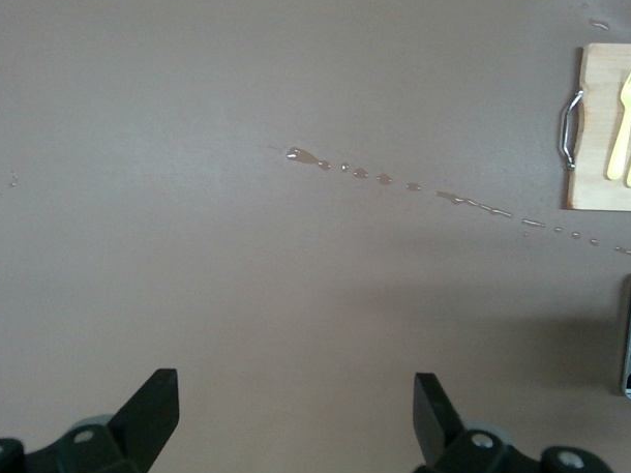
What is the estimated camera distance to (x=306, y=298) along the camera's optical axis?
0.64m

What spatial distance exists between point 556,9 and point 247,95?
47.0 centimetres

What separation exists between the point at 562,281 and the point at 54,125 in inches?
32.58

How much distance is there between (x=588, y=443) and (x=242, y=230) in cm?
67.2

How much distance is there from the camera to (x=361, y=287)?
63.4 cm

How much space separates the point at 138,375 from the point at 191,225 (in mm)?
268

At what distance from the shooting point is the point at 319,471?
2.194 feet

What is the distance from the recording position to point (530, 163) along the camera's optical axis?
60.6 cm

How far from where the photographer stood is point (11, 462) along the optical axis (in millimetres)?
96

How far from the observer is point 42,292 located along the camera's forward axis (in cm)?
64.8

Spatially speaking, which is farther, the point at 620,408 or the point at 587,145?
the point at 620,408

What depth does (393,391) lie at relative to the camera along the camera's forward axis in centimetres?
65.1

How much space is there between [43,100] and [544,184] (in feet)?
2.55

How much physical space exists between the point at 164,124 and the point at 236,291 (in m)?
0.28

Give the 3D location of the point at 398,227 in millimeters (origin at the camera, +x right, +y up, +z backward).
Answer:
(129, 14, -623)

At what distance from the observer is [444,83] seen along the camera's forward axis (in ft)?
1.96

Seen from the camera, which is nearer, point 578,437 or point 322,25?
point 322,25

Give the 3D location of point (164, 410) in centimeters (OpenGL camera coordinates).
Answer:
(-5.3, -6.2, -14.1)

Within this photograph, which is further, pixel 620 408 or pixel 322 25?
pixel 620 408

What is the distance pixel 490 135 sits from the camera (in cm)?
60.4

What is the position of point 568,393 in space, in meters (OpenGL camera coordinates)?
(0.417, -0.259, -0.644)
